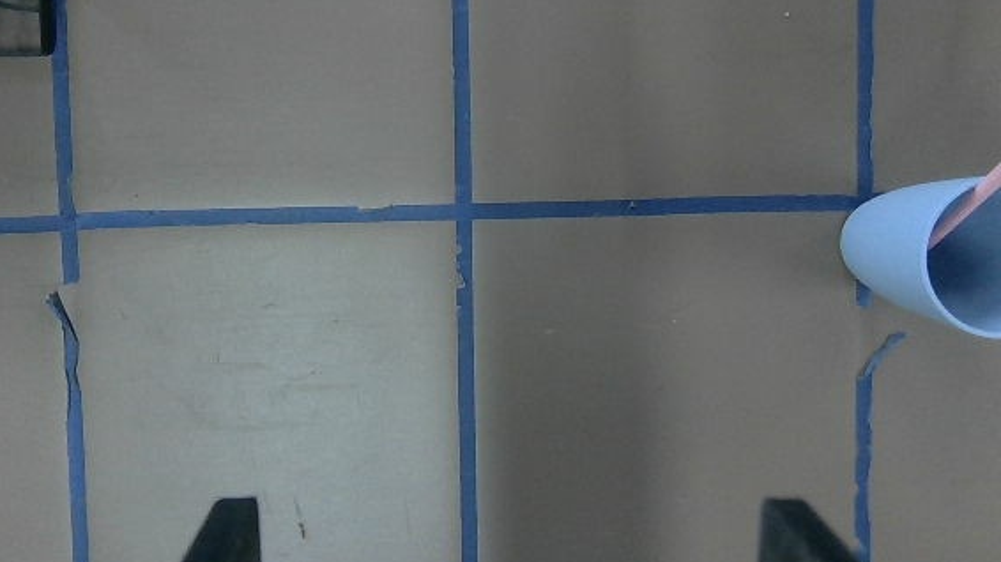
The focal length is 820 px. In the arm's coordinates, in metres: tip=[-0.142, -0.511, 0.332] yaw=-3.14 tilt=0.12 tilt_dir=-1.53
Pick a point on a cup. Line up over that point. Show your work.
Cup: pixel (948, 281)
Going straight down, the gripper lands at: (468, 319)
Gap right in the picture ~ 0.274 m
Gap up in the picture ~ 0.020 m
Picture right, in the arm's axes = (cos(yaw), sin(yaw)) = (cos(-3.14), sin(-3.14)) = (-1.000, -0.002)
Picture up, in the arm's axes = (-sin(yaw), cos(yaw)) = (0.002, -1.000)
Move = gap right * picture right + gap up * picture up = 0.274 * (-1.000, -0.002) + 0.020 * (0.002, -1.000) = (-0.274, -0.021) m
Goal = tip + move = (-0.142, -0.511) + (-0.274, -0.021) = (-0.416, -0.532) m
Length of the move = sqrt((-0.274)**2 + (-0.021)**2) = 0.275 m
Lined up to begin with (within 0.02 m)? 0.275 >= 0.02, so no
